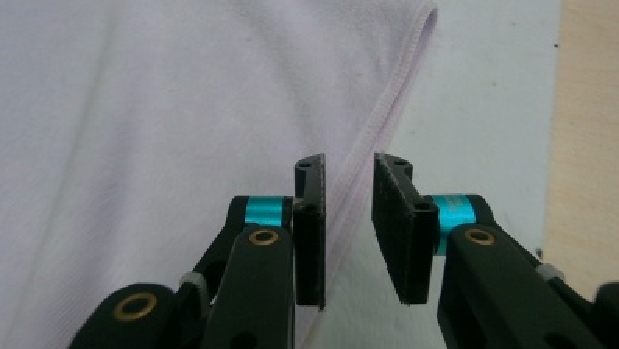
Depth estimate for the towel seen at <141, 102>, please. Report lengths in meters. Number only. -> 0.183
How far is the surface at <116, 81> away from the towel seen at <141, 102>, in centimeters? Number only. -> 2.6
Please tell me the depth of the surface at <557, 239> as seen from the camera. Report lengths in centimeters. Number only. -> 14.6
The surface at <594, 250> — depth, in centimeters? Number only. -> 14.3
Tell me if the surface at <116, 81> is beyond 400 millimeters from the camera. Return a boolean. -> False
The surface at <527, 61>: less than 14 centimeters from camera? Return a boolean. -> False
